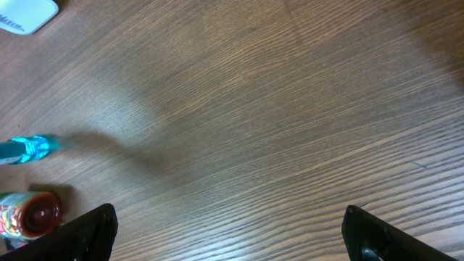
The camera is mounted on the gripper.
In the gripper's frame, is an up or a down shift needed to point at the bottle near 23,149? down
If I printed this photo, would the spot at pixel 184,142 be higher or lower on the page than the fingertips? higher
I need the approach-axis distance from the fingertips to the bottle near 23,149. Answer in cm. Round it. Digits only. 22
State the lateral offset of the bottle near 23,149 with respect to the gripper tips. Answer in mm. 301 to the left
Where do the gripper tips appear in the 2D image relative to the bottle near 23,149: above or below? below
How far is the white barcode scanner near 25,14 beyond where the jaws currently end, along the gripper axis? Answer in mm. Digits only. 291
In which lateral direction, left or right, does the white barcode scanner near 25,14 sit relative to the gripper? left
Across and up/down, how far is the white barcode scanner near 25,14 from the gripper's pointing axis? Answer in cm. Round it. 29 to the left and 8 up
